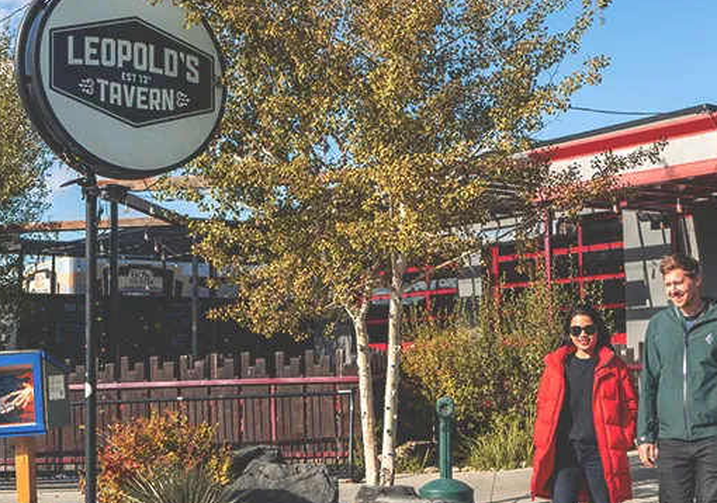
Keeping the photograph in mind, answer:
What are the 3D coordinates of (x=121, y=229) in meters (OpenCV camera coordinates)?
(-4.96, -0.46, 20.23)

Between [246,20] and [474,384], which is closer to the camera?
[246,20]

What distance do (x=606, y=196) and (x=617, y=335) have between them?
6.94 metres

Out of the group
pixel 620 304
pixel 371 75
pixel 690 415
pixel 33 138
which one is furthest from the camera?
pixel 33 138

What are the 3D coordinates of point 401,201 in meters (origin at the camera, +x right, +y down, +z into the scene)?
(0.30, -0.35, 6.85)

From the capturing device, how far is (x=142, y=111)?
7.49 metres

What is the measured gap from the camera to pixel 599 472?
5466mm

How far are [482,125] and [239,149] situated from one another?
1.95 m

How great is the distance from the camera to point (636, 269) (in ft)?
45.0

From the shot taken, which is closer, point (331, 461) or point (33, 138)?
point (331, 461)

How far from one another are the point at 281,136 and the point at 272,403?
4667mm

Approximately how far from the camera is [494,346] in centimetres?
1141

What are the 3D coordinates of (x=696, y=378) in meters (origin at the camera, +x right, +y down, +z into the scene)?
(1.76, 0.66, 5.06)

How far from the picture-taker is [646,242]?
13.7 meters

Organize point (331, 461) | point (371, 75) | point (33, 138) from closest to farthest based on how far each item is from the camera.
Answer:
point (371, 75)
point (331, 461)
point (33, 138)

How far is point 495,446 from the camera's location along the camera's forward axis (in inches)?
414

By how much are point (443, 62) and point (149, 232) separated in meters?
13.7

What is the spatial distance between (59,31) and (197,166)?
4.78 feet

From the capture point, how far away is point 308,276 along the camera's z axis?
7.25m

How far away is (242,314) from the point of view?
7.89 meters

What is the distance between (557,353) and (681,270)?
2.97 feet

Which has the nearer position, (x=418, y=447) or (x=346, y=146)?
(x=346, y=146)

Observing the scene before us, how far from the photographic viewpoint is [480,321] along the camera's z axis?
1195 cm
